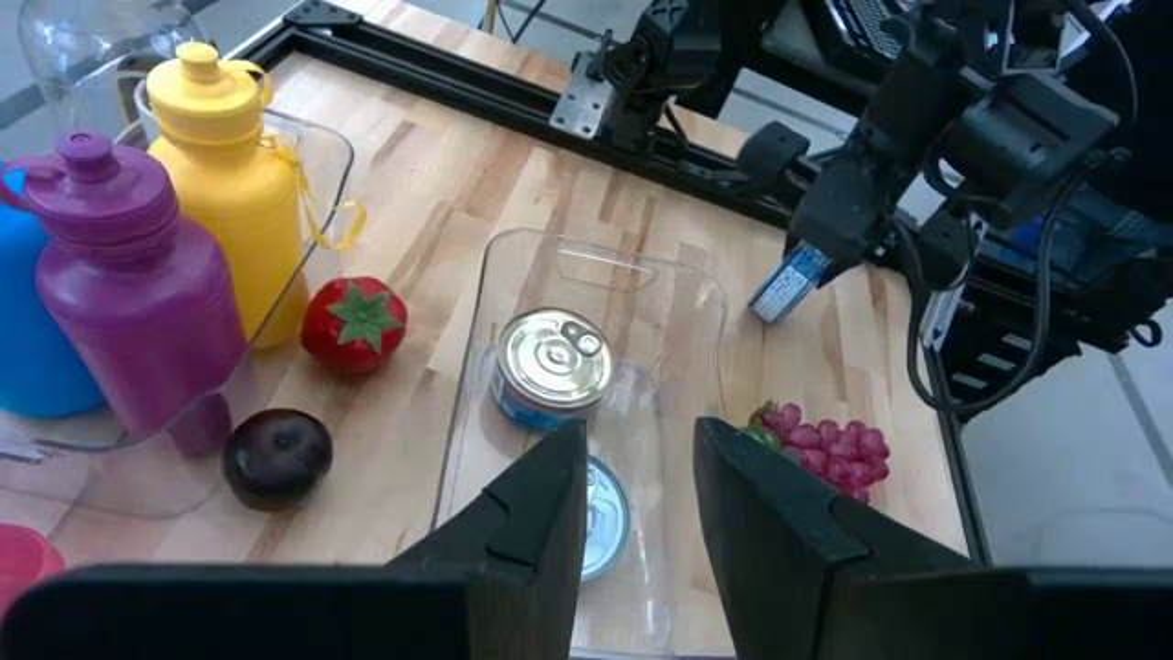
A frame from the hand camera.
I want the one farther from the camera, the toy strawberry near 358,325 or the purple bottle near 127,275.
The toy strawberry
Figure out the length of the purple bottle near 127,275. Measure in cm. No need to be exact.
About 14 centimeters
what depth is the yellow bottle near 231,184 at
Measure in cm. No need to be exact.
About 31 centimeters
